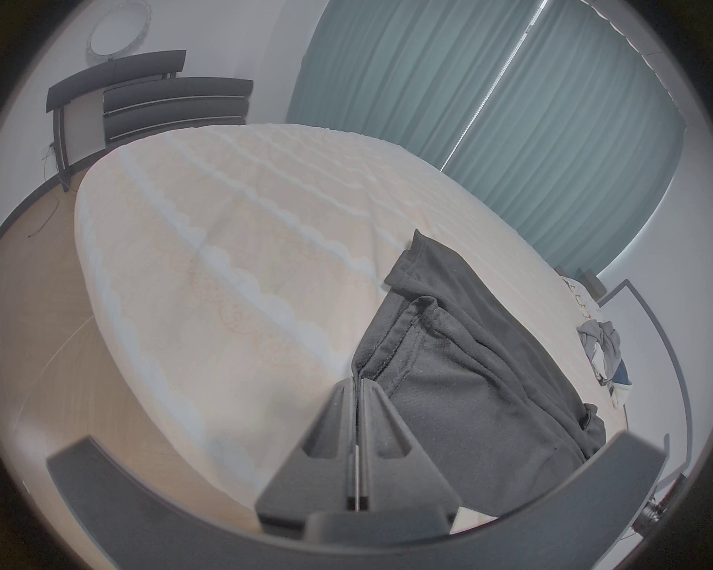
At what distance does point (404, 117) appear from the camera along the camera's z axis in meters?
1.198

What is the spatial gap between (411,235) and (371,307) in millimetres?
145

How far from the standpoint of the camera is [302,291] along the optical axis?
0.415ft

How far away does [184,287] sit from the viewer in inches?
3.67

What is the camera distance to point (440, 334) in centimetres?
13.4

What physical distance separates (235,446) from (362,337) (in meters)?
0.094

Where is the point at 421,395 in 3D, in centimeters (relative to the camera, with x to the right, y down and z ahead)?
(4.0, 6.8, 10.5)

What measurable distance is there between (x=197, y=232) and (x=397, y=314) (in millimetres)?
163

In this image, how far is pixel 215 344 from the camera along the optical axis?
8.5 cm

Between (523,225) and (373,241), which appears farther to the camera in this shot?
(523,225)

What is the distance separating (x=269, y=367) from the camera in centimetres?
9.0

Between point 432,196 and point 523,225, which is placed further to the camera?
point 523,225

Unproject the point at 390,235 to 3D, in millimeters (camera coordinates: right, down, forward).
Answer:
(40, -58, 220)

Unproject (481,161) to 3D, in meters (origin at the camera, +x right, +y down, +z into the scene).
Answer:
(0.944, -0.930, 1.134)

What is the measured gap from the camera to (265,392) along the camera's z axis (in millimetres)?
83

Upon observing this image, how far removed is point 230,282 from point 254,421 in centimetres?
8.1

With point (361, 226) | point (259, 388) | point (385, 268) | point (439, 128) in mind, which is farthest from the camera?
point (439, 128)

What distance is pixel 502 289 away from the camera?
27.9cm

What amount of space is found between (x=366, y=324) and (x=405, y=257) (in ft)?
0.299

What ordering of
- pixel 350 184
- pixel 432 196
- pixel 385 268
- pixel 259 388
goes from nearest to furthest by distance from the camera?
pixel 259 388
pixel 385 268
pixel 350 184
pixel 432 196

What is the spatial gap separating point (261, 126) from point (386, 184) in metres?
0.302

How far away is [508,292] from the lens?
281mm
